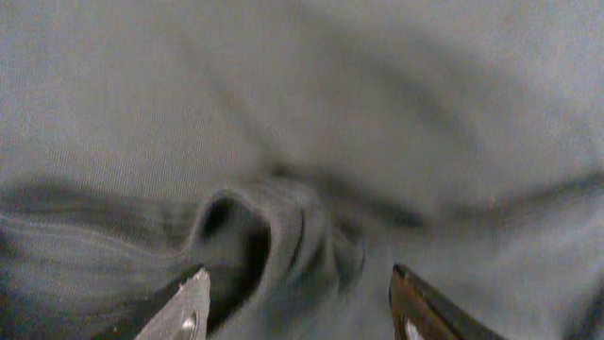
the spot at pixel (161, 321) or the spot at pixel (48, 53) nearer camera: The spot at pixel (161, 321)
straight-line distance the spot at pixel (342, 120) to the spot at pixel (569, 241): 6.3 inches
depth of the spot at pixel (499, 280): 6.6 inches
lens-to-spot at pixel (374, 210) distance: 6.0 inches
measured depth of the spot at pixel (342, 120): 5.9 inches
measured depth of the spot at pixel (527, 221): 6.9 inches
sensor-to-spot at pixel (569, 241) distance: 7.2 inches
